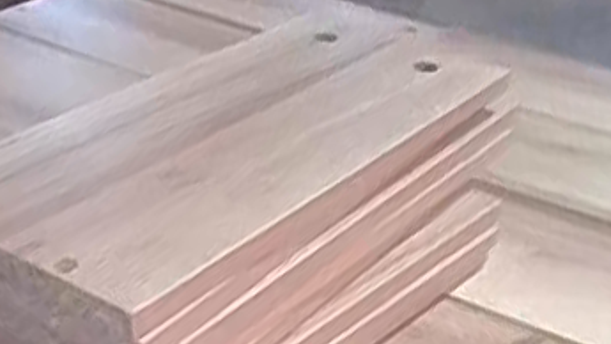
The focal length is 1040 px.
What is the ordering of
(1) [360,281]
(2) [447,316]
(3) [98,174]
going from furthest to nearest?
(2) [447,316]
(1) [360,281]
(3) [98,174]

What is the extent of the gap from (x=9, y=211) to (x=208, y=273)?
0.083 meters

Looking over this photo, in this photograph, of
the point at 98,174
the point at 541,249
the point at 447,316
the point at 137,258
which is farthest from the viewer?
the point at 541,249

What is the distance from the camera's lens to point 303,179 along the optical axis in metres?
0.436

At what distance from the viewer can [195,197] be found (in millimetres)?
412

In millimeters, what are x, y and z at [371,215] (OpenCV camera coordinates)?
(30, 20, 475)

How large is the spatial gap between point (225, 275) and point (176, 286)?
0.028m

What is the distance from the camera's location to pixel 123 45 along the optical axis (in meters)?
0.928

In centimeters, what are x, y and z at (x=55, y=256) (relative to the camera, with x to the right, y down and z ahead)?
(-8.9, 3.0, 36.5)

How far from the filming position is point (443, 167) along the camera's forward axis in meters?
0.530

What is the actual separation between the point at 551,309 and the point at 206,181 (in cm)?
22.0

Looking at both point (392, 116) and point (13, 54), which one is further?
point (13, 54)

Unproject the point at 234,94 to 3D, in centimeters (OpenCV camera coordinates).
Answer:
(-3.5, -3.8, 51.6)

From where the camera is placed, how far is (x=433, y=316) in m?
0.531

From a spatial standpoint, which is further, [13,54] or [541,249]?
[13,54]

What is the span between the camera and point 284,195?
42.1cm

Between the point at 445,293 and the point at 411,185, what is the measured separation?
74 mm

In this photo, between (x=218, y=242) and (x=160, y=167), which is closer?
(x=218, y=242)

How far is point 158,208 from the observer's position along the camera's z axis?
0.403 metres

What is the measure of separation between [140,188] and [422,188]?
15.7 cm

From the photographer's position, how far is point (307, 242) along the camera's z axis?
1.410 ft

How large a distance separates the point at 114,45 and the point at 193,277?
60.4 centimetres

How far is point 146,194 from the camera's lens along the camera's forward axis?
41.3cm
